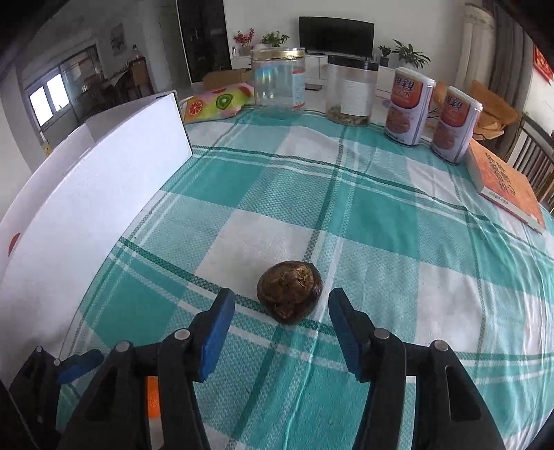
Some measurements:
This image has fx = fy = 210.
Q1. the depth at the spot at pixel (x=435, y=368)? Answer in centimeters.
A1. 5 centimeters

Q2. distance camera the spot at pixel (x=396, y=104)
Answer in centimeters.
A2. 23 centimeters

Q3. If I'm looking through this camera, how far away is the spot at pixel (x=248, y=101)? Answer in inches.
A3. 15 inches

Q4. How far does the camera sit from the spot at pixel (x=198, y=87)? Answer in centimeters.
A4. 241 centimeters

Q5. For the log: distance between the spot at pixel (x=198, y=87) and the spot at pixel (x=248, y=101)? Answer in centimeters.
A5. 304 centimeters

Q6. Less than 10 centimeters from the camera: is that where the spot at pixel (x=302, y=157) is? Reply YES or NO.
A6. NO

